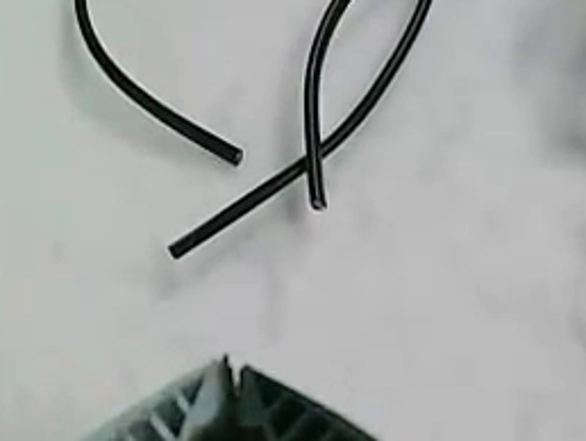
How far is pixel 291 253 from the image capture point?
0.769 feet

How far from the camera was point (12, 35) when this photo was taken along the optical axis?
0.292 meters

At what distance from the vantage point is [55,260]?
250 mm

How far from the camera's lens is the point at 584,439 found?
0.651ft

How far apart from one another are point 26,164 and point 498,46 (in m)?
0.124

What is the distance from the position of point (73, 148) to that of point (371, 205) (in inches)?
3.23

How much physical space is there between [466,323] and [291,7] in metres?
0.103

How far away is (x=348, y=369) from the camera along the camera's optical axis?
21.7cm

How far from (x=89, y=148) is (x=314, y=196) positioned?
69mm

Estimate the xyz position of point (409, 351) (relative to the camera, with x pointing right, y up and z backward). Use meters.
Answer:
(0.025, -0.027, -0.216)

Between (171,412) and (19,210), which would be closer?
(171,412)

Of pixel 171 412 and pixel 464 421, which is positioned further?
pixel 464 421

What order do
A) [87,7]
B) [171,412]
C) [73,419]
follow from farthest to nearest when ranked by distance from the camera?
[87,7] → [73,419] → [171,412]

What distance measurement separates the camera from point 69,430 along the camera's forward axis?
0.741 feet

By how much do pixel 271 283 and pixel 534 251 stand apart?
0.192 feet

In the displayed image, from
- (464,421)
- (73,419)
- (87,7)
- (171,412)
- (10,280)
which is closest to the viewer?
(171,412)

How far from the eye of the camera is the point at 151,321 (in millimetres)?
235

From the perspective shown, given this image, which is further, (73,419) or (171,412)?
(73,419)

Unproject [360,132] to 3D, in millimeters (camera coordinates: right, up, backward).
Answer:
(16, 21, -247)

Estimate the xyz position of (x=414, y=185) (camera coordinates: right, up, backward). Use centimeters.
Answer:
(2.8, 0.8, -23.6)

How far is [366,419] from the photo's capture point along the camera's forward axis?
211 mm

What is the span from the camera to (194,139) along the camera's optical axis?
251 millimetres
